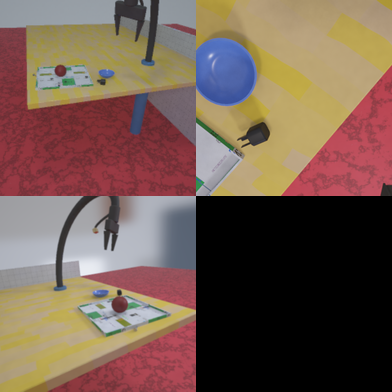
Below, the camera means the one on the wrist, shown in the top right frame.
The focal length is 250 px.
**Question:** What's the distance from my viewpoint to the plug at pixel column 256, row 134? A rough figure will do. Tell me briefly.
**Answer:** 0.35 meters from the camera.

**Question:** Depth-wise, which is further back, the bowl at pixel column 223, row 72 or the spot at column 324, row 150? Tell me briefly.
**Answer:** The spot at column 324, row 150, by depth.

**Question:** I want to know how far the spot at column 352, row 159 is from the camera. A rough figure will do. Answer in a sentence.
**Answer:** I'd say 1.05 meters.

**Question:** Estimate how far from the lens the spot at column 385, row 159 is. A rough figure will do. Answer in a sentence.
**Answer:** The depth is 1.03 meters.

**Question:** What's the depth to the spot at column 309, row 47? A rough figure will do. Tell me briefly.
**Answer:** Looks like 0.34 meters.

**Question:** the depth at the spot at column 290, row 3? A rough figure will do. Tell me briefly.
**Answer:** Roughly 0.32 meters from the viewpoint.

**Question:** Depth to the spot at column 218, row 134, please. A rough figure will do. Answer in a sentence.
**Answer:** Its depth is about 0.39 meters.

